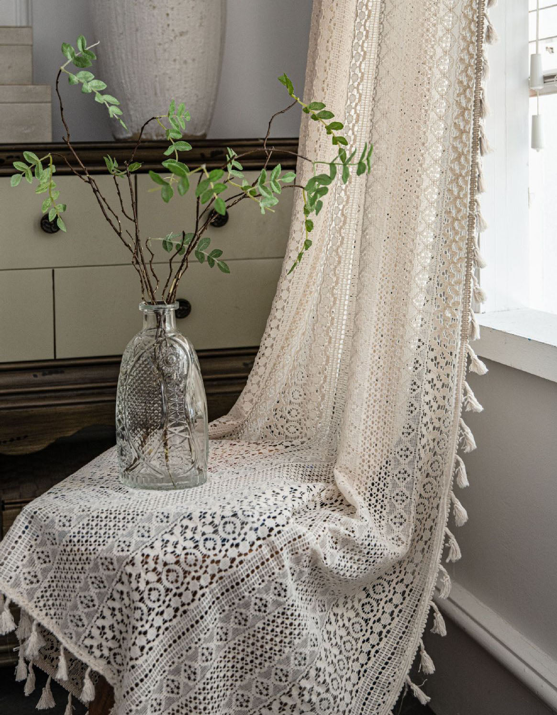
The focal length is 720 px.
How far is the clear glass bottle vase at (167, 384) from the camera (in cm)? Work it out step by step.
Endpoints: (162, 303), (161, 490)
Real size ≈ 25.5 cm
Size in pixels = √((162 − 161)² + (490 − 303)²) = 187 px
Depth = focal length × real size / size in pixels = 720 × 25.5 / 187 = 98.2 cm
